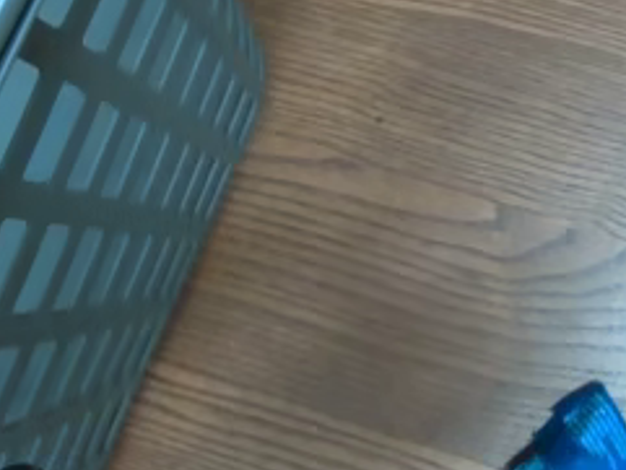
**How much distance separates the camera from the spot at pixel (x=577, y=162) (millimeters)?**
404 millimeters

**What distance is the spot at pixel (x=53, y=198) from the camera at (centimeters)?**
25.7 centimeters

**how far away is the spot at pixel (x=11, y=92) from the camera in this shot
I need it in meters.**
0.217 meters

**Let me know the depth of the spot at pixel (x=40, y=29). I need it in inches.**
8.5 inches

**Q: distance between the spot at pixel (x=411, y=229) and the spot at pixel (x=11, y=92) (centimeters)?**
23.8 centimeters

